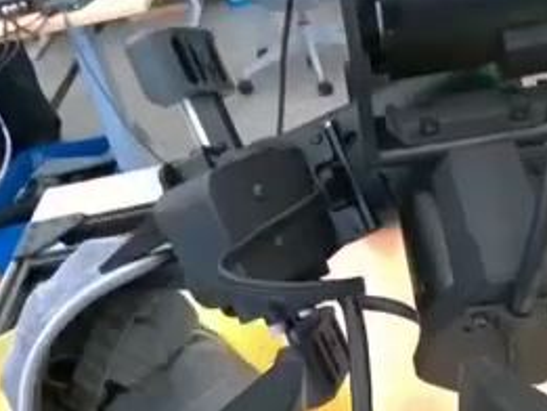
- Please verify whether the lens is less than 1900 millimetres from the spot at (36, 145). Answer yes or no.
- no
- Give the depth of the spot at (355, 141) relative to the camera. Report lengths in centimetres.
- The depth of the spot at (355, 141) is 27.0 centimetres.
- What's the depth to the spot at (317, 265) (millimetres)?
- In this image, the depth of the spot at (317, 265) is roughly 261 millimetres.
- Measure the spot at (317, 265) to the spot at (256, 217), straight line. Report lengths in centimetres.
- The vector from the spot at (317, 265) to the spot at (256, 217) has a length of 3.2 centimetres.
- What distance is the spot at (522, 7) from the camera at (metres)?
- The depth of the spot at (522, 7) is 0.214 metres.
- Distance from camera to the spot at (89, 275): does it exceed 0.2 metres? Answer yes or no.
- yes
